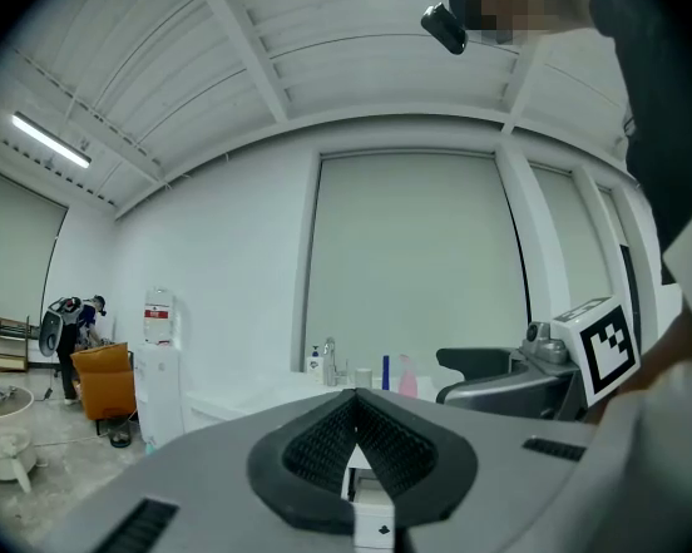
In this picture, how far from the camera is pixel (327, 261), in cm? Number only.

126.3

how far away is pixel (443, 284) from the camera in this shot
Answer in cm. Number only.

108.4

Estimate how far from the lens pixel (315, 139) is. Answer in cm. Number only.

140.2

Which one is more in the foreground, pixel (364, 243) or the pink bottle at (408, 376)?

pink bottle at (408, 376)

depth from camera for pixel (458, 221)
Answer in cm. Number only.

117.2

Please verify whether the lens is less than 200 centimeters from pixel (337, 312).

Yes

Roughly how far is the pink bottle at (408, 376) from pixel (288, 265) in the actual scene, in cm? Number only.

88.5

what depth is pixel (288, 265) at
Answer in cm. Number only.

112.3

